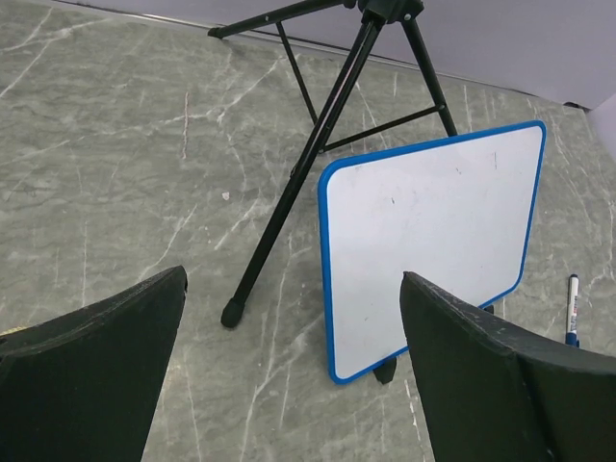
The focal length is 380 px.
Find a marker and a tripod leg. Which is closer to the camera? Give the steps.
Marker: at (572, 324), depth ≈ 50.8 cm
Tripod leg: at (371, 28), depth ≈ 31.3 cm
Compare the depths: 31.3 < 50.8
Closer: tripod leg
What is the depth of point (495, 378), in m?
0.07
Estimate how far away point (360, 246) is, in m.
0.31
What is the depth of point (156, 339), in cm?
12.1
